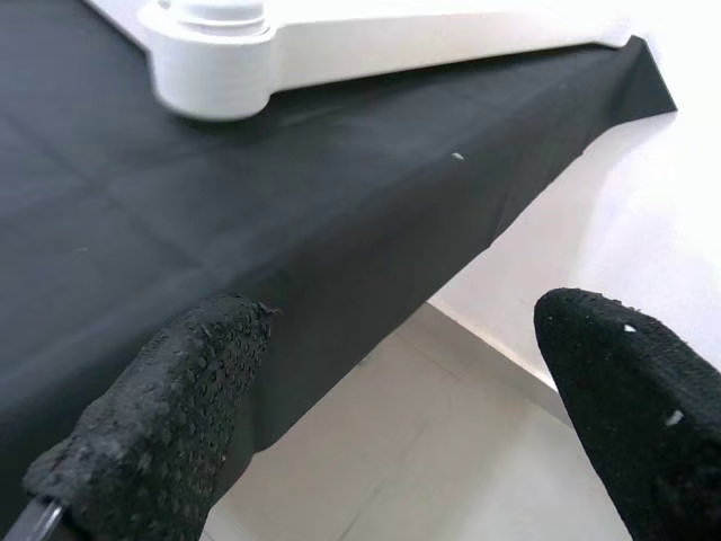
What distance is the cloth at pixel (338, 224) from the camera at?
That's 0.187 m.
